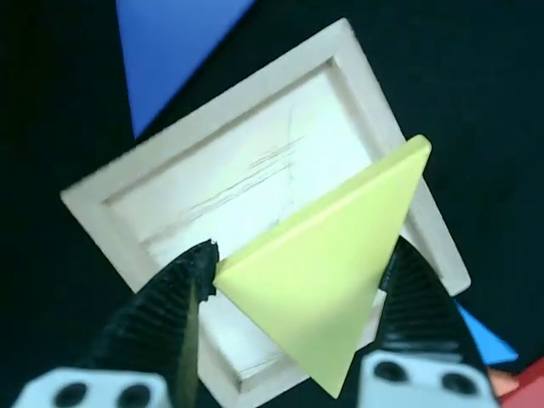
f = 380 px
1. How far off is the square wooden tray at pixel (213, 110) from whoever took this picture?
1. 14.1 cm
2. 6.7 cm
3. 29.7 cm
1
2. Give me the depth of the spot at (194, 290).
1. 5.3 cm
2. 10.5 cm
2
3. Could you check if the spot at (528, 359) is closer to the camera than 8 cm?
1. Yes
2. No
2
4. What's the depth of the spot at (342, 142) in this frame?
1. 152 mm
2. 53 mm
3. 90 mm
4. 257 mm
1
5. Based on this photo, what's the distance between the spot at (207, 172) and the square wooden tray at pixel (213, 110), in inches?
1.0 in
